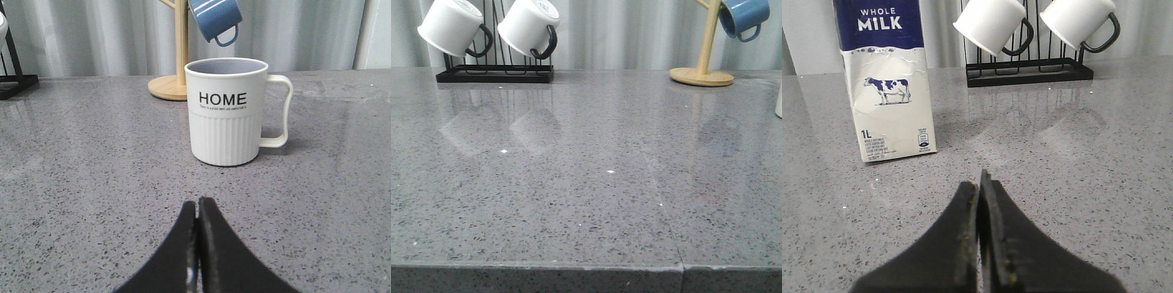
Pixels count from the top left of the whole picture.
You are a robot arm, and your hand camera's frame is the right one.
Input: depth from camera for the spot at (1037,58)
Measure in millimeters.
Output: Depth: 665mm.
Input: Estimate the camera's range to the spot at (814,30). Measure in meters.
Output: The camera is 0.654m from the spot at (814,30).
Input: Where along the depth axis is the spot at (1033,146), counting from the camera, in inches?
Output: The camera is 12.9in from the spot at (1033,146).
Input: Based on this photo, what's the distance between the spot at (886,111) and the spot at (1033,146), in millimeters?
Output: approx 156mm
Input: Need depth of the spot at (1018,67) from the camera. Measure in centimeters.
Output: It's roughly 61.4cm from the lens.
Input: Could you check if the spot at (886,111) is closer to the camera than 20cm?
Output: no
